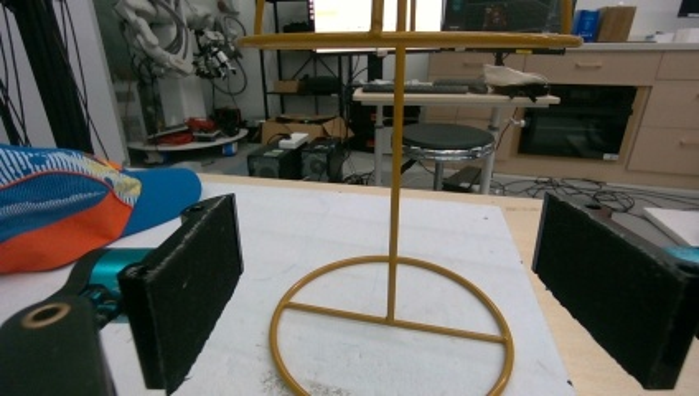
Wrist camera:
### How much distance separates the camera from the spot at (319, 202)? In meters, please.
0.440

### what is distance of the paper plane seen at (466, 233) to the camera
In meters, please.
can't see any paper plane

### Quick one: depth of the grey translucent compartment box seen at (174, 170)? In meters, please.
not in the image

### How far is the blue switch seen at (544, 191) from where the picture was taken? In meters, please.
no blue switch visible

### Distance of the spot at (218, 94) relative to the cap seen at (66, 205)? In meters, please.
3.496

